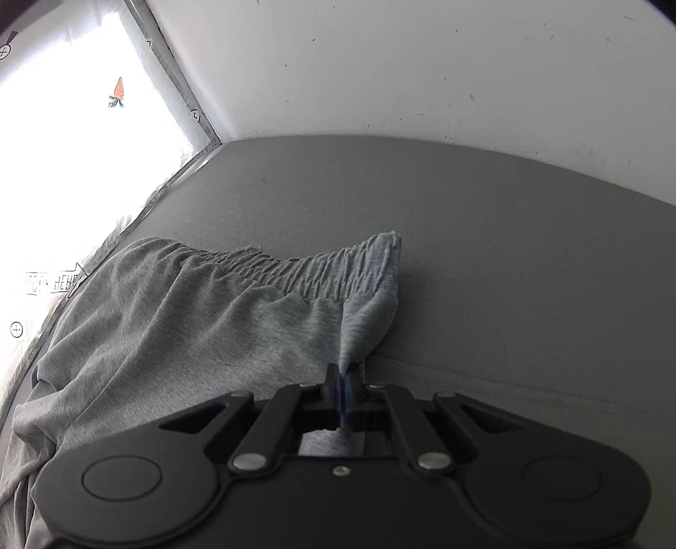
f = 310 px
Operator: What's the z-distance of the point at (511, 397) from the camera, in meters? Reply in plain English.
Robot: Relative to the camera, the point at (511, 397) sits at a depth of 0.14 m.
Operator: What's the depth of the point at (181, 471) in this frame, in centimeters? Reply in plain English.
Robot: The distance from the camera to the point at (181, 471) is 5 cm.
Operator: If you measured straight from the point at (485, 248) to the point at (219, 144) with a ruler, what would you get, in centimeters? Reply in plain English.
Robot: The Euclidean distance from the point at (485, 248) to the point at (219, 144) measures 50 cm.
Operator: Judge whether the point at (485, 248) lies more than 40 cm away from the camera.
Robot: no
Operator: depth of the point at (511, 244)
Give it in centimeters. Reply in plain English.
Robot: The point at (511, 244) sits 19 cm from the camera.
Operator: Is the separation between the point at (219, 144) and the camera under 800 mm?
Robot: yes
